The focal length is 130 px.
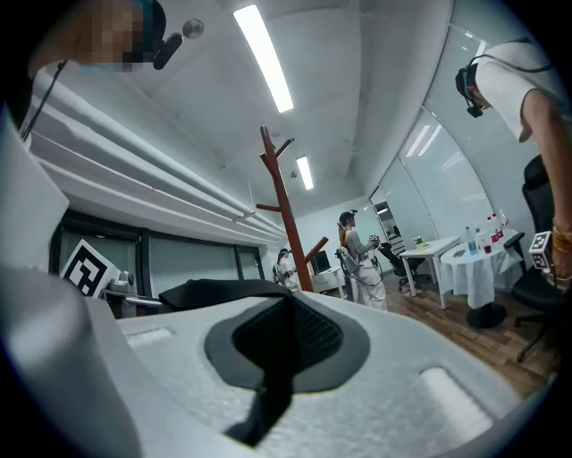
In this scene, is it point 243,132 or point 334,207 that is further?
point 334,207

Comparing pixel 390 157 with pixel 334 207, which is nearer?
pixel 390 157

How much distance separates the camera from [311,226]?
175.18 inches

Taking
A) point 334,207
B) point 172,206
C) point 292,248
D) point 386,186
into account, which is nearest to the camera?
point 292,248

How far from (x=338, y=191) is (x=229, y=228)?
3.75 m

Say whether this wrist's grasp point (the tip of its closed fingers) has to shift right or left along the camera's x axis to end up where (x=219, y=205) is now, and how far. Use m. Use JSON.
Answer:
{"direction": "left", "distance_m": 0.887}

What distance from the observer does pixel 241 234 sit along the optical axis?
8.462 feet

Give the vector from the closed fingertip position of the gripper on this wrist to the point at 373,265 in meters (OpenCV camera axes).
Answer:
(1.130, 0.460, 1.467)

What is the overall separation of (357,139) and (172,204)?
13.391 ft

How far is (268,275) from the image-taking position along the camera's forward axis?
11.293 ft

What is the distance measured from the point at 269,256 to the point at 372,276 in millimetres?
2590

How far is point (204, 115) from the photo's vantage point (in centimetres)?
152.2

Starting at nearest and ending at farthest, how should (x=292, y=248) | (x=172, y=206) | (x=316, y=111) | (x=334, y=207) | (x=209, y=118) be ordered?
(x=292, y=248) → (x=172, y=206) → (x=209, y=118) → (x=316, y=111) → (x=334, y=207)

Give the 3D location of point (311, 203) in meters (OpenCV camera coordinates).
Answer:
(0.823, -0.795, 4.624)

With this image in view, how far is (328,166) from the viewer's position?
3759mm

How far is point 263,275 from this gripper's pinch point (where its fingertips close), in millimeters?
3624

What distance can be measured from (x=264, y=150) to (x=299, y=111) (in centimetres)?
103.9

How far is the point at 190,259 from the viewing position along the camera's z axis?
172.9 centimetres

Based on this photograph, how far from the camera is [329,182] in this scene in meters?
4.60

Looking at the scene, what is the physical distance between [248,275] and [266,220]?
1.39 meters

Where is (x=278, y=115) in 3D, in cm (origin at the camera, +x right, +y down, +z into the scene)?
(-16.0, -187.4, 191.7)

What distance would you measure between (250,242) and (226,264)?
0.70 meters

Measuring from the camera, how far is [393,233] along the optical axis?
336.2cm

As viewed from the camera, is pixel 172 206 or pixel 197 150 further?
pixel 197 150

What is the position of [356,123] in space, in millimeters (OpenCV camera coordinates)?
(1553, -2331, 2448)

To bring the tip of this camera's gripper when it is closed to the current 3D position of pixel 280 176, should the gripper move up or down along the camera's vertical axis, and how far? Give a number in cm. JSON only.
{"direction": "up", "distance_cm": 22.5}

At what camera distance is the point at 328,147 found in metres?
3.02
